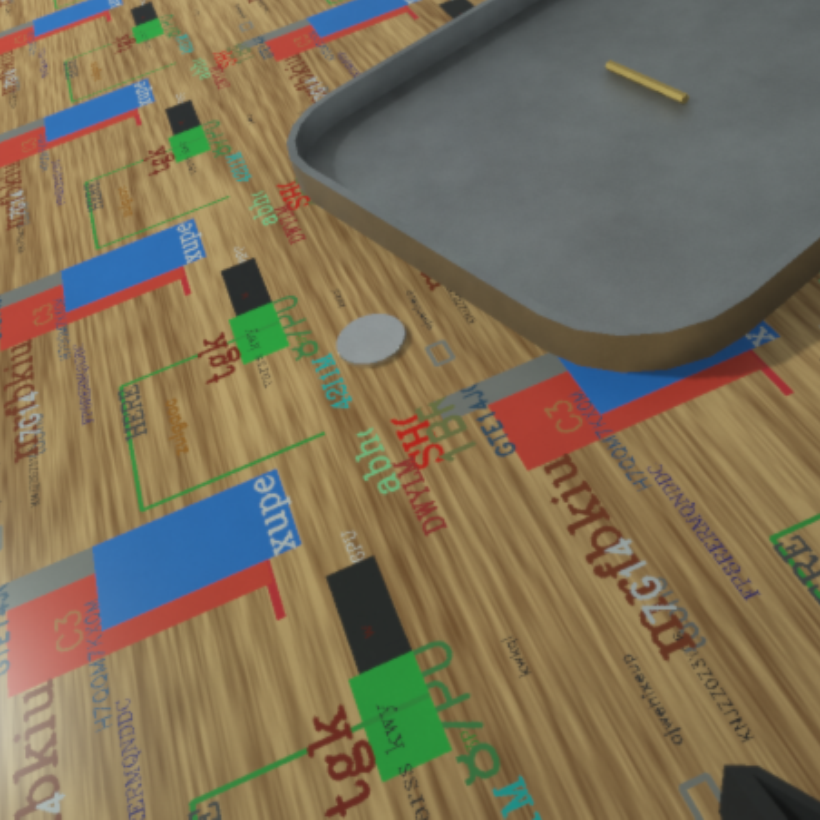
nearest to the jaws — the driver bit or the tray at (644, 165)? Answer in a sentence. Considering the driver bit and the tray, the one nearest the gripper tips turns out to be the tray.
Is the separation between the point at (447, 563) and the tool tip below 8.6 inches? Yes
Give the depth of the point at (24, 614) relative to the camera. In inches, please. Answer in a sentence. By my estimate, the point at (24, 614) is 10.1 inches from the camera.
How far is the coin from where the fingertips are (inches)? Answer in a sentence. The separation between the fingertips and the coin measures 8.2 inches.
